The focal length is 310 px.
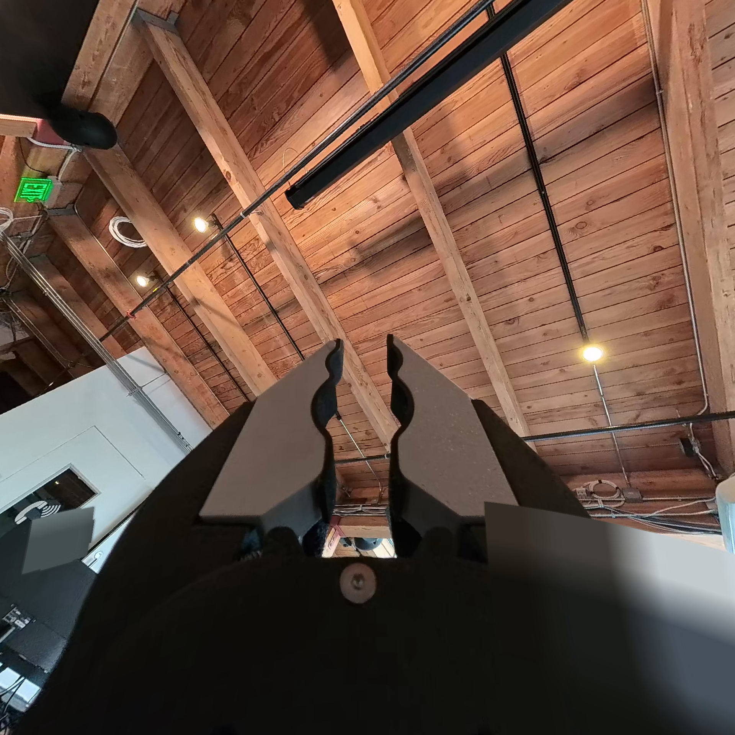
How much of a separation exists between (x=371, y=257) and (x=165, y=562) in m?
2.65

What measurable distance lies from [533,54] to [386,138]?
0.88 meters

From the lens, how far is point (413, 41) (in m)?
1.84

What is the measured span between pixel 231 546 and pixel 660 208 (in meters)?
2.58

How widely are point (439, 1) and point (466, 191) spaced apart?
95.7 centimetres

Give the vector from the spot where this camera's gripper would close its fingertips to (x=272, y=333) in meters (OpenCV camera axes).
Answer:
(-1.037, -0.361, 3.223)

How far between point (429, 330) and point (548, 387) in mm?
1078

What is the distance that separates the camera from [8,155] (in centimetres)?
268.1

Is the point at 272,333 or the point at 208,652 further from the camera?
the point at 272,333

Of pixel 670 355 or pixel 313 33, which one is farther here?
pixel 670 355

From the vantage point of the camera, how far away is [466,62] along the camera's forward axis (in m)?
1.45

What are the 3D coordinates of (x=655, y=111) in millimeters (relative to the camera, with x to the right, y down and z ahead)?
(1487, -1317, 1589)

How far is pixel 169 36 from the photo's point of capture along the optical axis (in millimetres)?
2168

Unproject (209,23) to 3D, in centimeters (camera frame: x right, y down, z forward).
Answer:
(-109.0, -238.0, 213.3)

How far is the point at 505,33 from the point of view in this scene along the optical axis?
1361 mm

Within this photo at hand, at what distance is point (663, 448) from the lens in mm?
2432

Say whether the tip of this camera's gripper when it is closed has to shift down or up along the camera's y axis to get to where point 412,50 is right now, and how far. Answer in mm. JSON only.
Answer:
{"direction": "up", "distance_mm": 1899}

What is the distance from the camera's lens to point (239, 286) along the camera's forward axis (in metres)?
3.22

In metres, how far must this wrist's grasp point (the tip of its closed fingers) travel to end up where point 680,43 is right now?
2.18

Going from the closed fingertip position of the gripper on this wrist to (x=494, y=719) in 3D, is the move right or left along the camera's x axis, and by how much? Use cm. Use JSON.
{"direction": "right", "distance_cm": 1.6}

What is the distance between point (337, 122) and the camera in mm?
2151

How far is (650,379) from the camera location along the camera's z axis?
2.23 meters

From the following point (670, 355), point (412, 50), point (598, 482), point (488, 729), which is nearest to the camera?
point (488, 729)

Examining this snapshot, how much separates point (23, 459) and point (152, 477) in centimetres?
122.2

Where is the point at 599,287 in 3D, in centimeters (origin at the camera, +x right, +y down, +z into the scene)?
(155.0, -53.4, 206.2)

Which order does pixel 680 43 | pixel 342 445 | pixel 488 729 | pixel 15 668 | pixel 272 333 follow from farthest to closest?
pixel 342 445
pixel 272 333
pixel 680 43
pixel 15 668
pixel 488 729

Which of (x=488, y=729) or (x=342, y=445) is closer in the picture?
(x=488, y=729)
